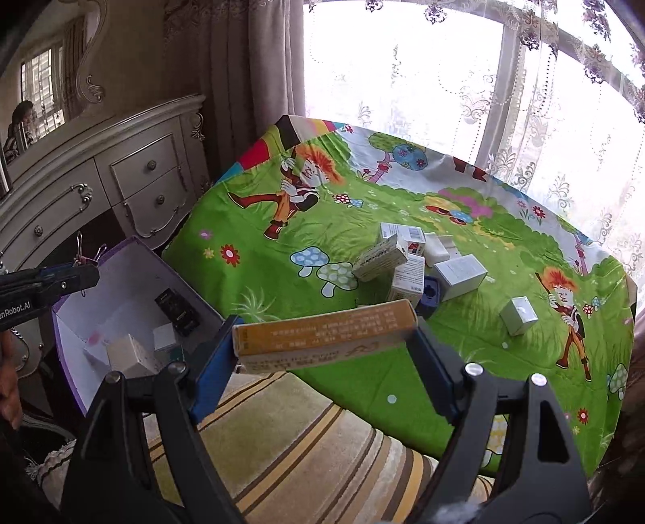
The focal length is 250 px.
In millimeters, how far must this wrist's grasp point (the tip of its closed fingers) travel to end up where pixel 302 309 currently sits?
166

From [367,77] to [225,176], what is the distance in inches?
21.06

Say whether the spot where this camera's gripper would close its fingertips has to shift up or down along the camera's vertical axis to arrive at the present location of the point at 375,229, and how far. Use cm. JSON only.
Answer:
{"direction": "up", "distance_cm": 7.2}

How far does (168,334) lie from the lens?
1.017 ft

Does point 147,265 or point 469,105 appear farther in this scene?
point 469,105

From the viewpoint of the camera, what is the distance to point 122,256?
0.356 meters

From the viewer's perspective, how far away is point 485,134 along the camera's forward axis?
54.3 centimetres

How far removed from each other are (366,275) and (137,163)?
0.618m

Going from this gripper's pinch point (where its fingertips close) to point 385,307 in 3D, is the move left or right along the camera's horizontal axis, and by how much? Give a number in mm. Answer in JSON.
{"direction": "right", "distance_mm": 25}

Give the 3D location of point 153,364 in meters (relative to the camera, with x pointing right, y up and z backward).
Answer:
(-0.254, -0.169, -0.272)

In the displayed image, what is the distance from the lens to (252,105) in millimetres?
586

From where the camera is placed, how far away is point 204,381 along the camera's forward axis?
0.215 feet

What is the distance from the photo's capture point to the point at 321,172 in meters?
0.515

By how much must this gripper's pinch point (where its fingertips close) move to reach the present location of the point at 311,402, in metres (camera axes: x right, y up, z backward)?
(-0.014, -0.093, -0.053)

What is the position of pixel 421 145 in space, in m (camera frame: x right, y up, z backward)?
(0.265, 0.290, -0.609)

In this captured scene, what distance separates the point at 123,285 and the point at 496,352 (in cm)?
64.0

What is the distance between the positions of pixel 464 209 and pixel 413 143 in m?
0.246

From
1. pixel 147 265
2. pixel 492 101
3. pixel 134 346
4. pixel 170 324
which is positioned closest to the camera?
pixel 134 346

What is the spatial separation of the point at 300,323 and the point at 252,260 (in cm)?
26.4

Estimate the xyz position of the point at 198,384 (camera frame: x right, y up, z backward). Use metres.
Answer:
(-0.040, -0.042, -0.061)

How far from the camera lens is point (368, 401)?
0.696 ft

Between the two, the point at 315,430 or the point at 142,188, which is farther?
the point at 142,188

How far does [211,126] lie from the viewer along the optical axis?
0.626m

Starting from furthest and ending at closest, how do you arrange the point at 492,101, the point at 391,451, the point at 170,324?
the point at 492,101
the point at 170,324
the point at 391,451

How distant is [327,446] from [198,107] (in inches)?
31.29

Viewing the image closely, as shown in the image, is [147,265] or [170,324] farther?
[147,265]

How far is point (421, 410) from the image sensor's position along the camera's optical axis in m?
0.202
